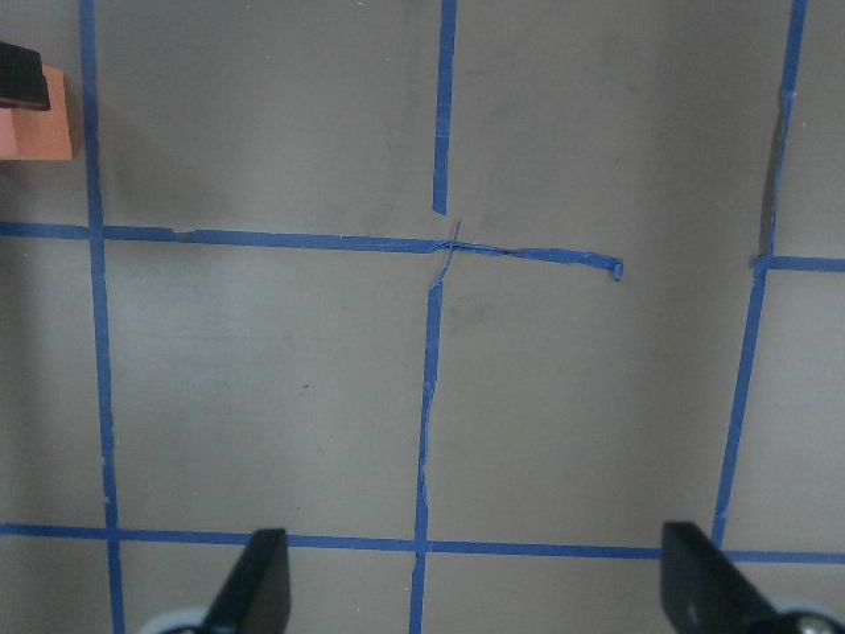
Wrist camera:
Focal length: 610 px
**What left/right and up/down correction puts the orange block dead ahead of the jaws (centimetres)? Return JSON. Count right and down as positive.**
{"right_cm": -26.0, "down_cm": -14.9}

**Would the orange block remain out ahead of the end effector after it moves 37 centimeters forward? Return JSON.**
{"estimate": false}

